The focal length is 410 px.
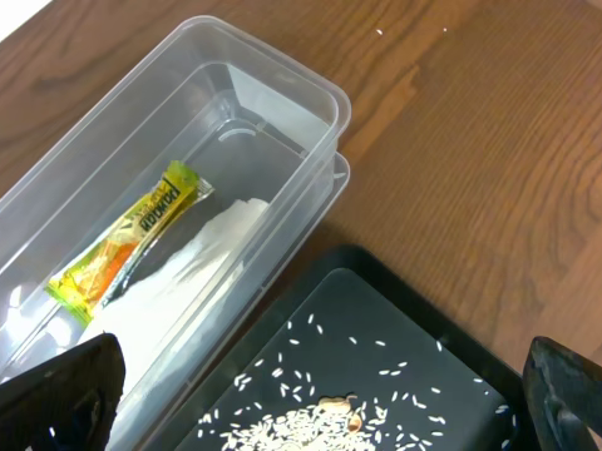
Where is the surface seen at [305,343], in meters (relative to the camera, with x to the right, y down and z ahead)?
(0.004, 0.086, 0.294)

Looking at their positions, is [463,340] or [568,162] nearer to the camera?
[463,340]

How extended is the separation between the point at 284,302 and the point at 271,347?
3.3 centimetres

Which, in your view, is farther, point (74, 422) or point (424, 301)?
point (424, 301)

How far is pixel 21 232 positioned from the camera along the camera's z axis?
0.257 meters

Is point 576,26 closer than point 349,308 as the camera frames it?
No

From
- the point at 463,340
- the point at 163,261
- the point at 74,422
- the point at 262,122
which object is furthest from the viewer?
the point at 262,122

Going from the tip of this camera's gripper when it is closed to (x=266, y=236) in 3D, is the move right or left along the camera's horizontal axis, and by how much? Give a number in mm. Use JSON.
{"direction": "left", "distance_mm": 24}

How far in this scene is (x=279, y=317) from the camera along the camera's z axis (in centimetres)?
30.0

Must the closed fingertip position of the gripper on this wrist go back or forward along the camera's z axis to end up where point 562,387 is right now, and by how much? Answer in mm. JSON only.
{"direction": "back", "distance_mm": 21}

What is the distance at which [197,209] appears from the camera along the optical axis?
33.0 cm

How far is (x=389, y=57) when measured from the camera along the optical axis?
36.8 centimetres

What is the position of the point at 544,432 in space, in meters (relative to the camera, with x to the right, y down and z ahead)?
(0.050, 0.043, 0.081)

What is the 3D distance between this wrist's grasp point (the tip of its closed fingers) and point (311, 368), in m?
0.205

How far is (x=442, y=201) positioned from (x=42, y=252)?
0.962 feet

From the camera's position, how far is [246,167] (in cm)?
34.3

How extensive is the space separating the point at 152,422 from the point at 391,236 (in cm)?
21.8

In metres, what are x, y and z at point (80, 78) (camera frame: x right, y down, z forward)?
(-0.207, -0.139, 0.390)

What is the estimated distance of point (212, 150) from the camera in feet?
1.147

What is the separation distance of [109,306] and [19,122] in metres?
0.215

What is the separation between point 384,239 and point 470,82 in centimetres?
16.7

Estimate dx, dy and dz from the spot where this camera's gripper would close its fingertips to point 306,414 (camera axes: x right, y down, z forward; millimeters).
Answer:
(0, 96, 185)

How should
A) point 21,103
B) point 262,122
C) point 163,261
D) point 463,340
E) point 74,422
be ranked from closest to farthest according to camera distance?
point 74,422 < point 463,340 < point 163,261 < point 262,122 < point 21,103

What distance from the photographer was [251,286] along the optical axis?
0.938 feet

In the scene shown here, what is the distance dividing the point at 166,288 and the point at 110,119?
0.119m

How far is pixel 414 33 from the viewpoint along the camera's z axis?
374 mm

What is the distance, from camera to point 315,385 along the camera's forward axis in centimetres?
28.5
